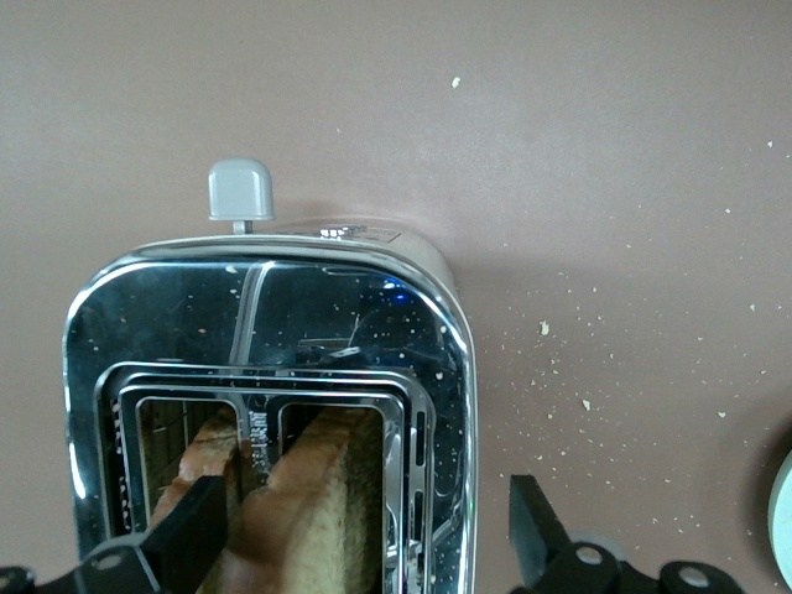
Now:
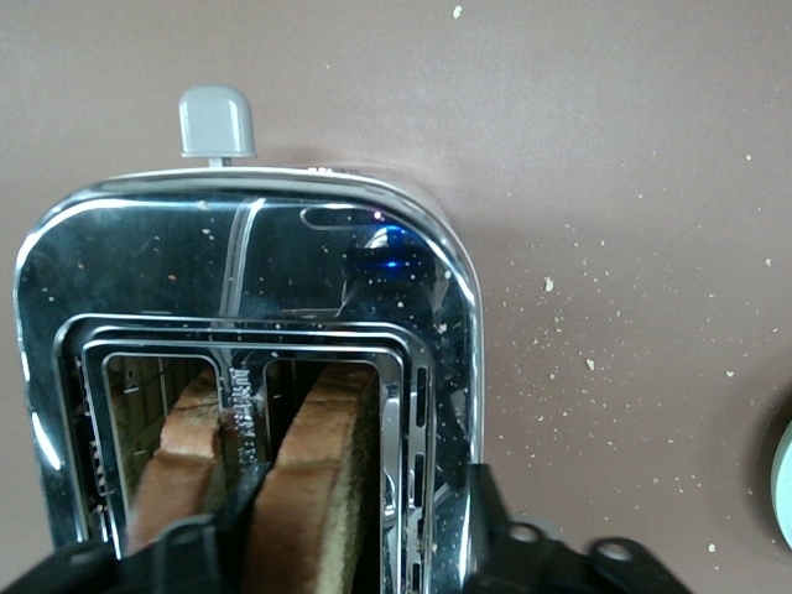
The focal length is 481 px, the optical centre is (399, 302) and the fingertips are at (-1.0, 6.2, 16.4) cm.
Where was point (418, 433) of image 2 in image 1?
[418, 472]
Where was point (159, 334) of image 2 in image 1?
[187, 380]
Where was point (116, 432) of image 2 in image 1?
[144, 469]
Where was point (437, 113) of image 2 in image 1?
[438, 171]
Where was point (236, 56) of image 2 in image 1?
[256, 121]
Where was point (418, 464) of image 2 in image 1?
[418, 501]
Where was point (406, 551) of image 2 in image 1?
[407, 584]
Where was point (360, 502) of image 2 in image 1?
[366, 532]
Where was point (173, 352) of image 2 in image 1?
[199, 396]
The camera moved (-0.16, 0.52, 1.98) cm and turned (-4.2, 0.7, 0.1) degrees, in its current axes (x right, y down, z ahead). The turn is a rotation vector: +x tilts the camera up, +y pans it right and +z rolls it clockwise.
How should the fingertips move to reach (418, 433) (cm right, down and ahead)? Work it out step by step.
In image 1: (418, 472)
Lens distortion: small
With the camera's turn undone = (418, 472) rotated by (4.2, -0.7, -0.1) degrees = (412, 433)
Parallax in x = 412 - 418 = -6 px, too small to triangulate
Depth by eye ≈ 15.2 cm
Right of the camera = (x - centre x) · depth / focal length = (418 - 399) · 15.2 / 481 = 0.6 cm
Down from the camera = (y - centre y) · depth / focal length = (433 - 302) · 15.2 / 481 = 4.1 cm
From the fingertips = (right, down, depth) - fingertips = (0.6, 4.1, 15.2) - (-1.0, 6.2, 16.4) = (1.6, -2.1, -1.2) cm
Would closing now pinch that exact spot? no
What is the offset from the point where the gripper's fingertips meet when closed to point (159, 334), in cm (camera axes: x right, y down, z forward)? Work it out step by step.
In image 1: (187, 380)
Lens distortion: small
With the camera's turn undone = (187, 380) rotated by (4.2, -0.7, -0.1) degrees = (182, 345)
Parallax in x = 182 - 159 = 23 px
Pixels from centre = 182 - 399 = -217 px
Depth = (focal length · move right - pixels from centre · move ahead) / parallax = (481 · (-0.16) - (-217) · 1.98) / 23 = (-76.96 - (-429.66)) / 23 = 352.7 / 23 = 15.3 cm
Right of the camera = (x - centre x) · depth / focal length = (159 - 399) · 15.3 / 481 = -7.6 cm
Down from the camera = (y - centre y) · depth / focal length = (334 - 302) · 15.3 / 481 = 1.0 cm
From the fingertips = (right, down, depth) - fingertips = (-7.6, 1.0, 15.3) - (-1.0, 6.2, 16.4) = (-6.6, -5.2, -1.1) cm
Would closing now pinch that exact spot? no
